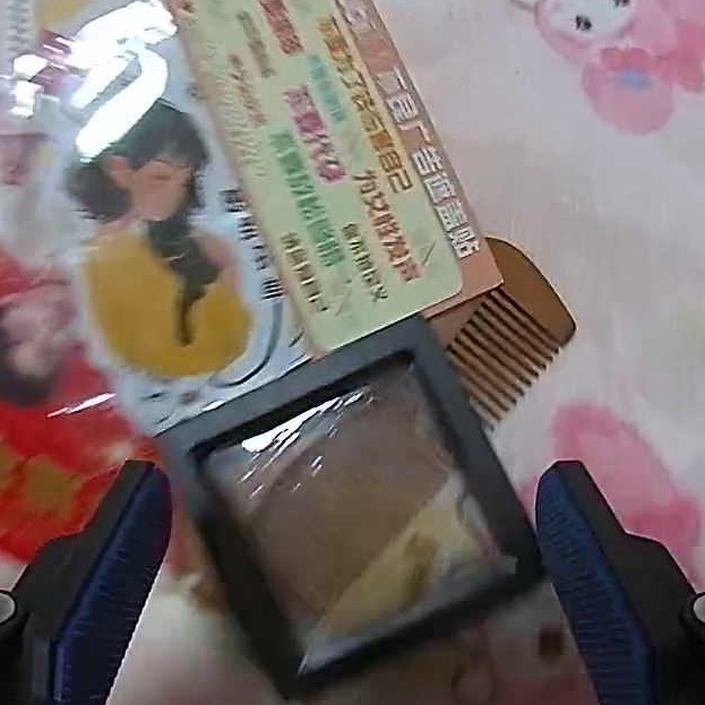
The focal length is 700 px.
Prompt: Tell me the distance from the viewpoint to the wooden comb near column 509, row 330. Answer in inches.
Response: Its depth is about 7.0 inches.

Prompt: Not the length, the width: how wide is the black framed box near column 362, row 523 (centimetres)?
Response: Around 7.1 centimetres, I'd say.

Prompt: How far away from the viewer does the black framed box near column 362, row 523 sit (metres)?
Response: Depth: 0.162 metres.

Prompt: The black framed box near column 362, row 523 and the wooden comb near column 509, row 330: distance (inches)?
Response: Estimated: 2.4 inches.

